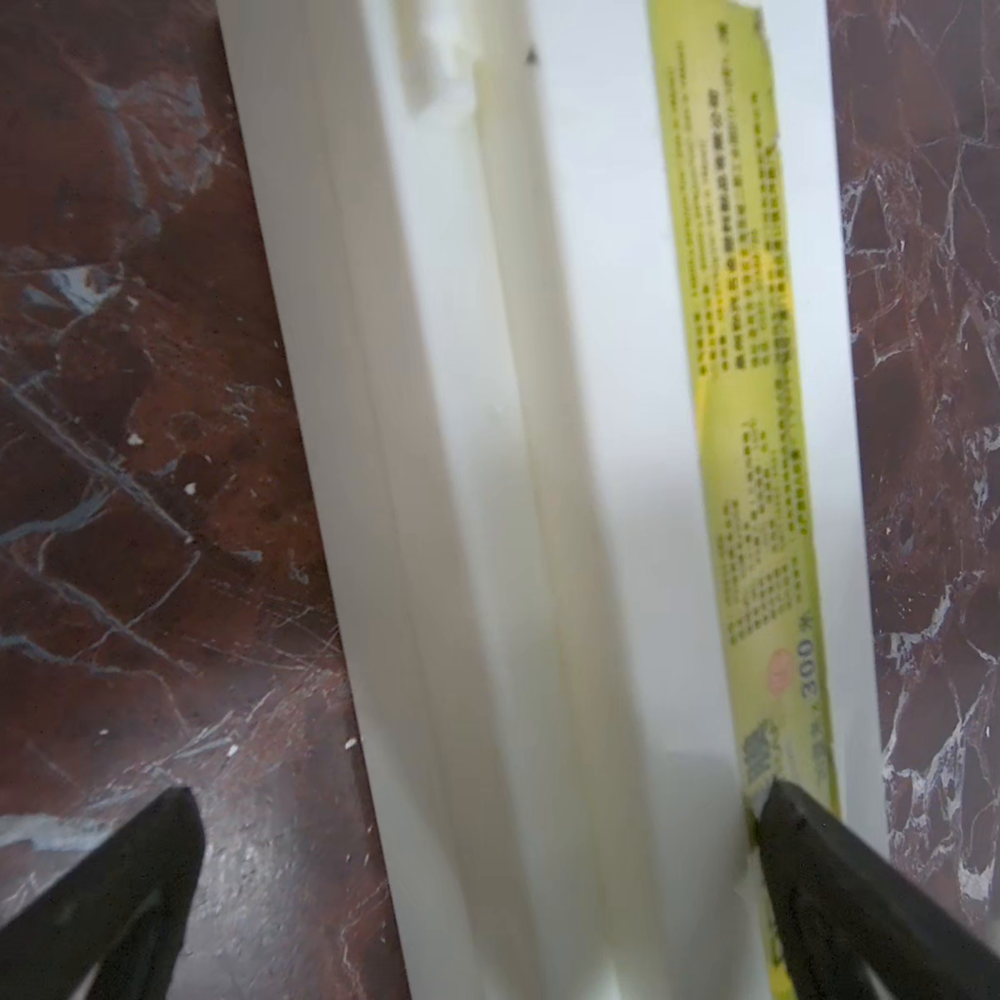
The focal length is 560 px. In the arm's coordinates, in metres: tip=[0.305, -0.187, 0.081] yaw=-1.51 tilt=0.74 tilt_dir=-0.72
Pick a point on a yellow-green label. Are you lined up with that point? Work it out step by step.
Yellow-green label: at (710, 47)
Going straight down, the gripper lands at: (349, 709)
Error right in the picture ~ 0.025 m
Error up in the picture ~ 0.116 m
Picture right, in the arm's axes = (cos(yaw), sin(yaw)) = (cos(-1.51), sin(-1.51)) = (0.061, -0.998)
Picture up, in the arm's axes = (-sin(yaw), cos(yaw)) = (0.998, 0.061)
Move = error right * picture right + error up * picture up = 0.025 * (0.061, -0.998) + 0.116 * (0.998, 0.061) = (0.117, -0.018) m
Goal = tip + move = (0.305, -0.187) + (0.117, -0.018) = (0.422, -0.205) m
Length of the move = sqrt(0.117**2 + (-0.018)**2) = 0.118 m
Lined up (within 0.02 m)? 0.118 >= 0.02, so no
